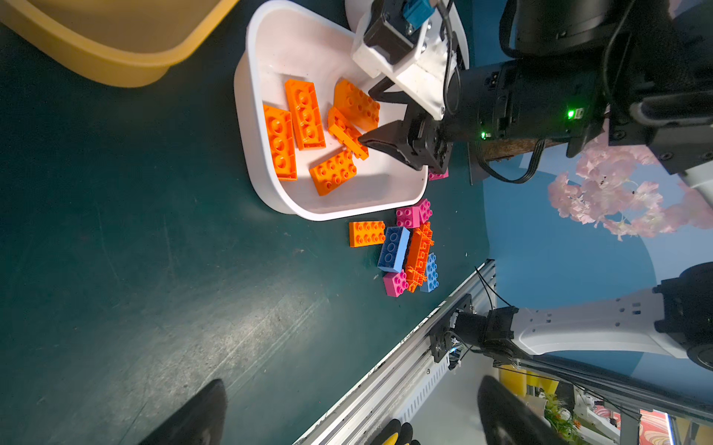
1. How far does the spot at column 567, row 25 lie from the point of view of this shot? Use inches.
5.6in
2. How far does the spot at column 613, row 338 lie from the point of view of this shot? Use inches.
12.8in
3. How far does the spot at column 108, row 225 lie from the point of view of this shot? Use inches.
6.8in
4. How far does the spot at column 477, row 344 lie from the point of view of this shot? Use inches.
19.9in
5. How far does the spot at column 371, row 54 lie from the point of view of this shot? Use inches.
6.8in
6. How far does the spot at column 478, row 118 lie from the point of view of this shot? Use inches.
8.5in
